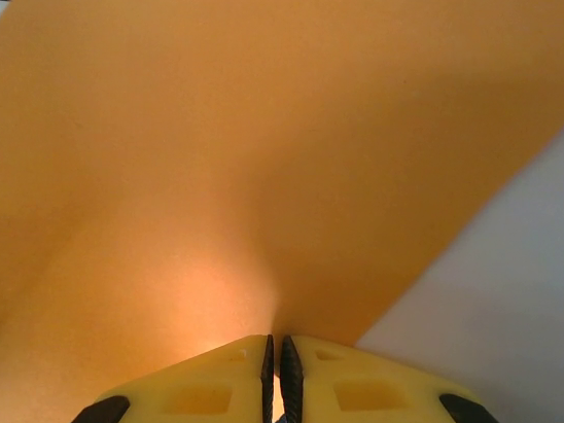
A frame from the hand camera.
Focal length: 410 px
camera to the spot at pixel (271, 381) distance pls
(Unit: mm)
80 millimetres

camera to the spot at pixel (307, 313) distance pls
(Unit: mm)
83 millimetres

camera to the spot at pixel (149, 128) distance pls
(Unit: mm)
89 millimetres

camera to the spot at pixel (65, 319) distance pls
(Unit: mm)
111 millimetres

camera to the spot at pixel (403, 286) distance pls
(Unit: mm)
71 millimetres

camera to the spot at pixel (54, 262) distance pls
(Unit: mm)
107 millimetres

